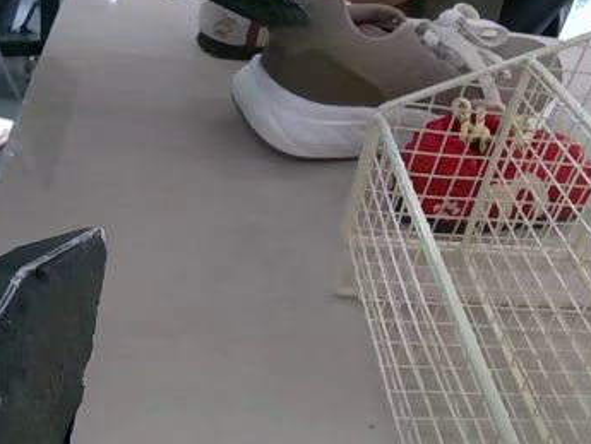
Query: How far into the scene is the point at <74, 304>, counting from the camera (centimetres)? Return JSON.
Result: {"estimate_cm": 9}
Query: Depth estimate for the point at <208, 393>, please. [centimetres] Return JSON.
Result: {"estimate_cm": 30}
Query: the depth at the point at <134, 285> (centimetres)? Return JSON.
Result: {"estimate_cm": 34}
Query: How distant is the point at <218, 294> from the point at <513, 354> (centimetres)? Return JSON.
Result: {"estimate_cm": 15}
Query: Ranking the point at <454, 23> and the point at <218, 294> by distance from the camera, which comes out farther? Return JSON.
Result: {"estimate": "point at <454, 23>"}
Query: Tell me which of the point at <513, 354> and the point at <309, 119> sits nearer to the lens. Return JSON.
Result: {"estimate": "point at <513, 354>"}
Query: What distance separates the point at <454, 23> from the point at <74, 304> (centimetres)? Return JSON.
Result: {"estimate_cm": 44}
